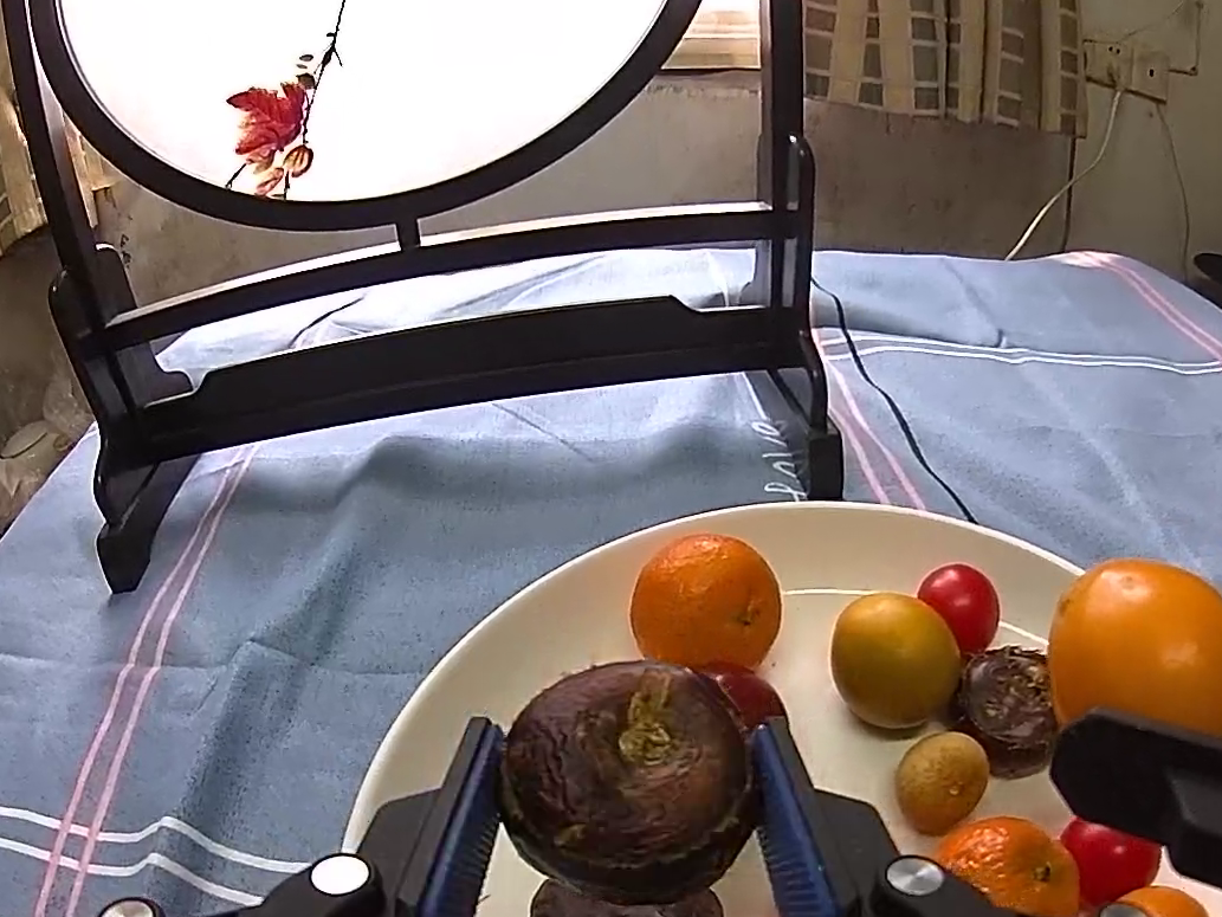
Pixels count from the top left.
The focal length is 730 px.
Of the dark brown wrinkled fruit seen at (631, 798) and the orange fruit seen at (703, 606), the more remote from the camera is the orange fruit.
